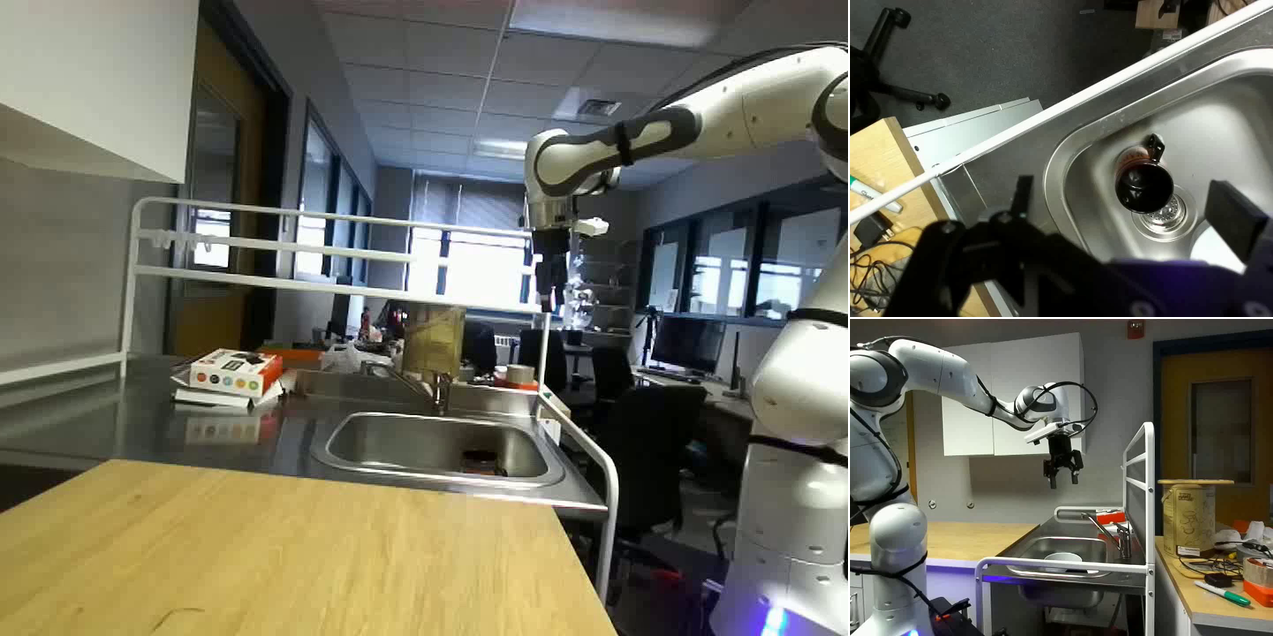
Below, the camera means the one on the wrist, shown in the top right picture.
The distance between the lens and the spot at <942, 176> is 46.7 centimetres.
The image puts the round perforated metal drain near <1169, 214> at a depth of 59.5 centimetres.
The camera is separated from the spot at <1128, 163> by 52.3 centimetres.
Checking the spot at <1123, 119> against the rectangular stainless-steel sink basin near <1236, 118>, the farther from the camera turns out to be the rectangular stainless-steel sink basin near <1236, 118>.
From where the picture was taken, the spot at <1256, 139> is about 54.2 centimetres away.
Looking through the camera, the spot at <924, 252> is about 9.5 centimetres away.
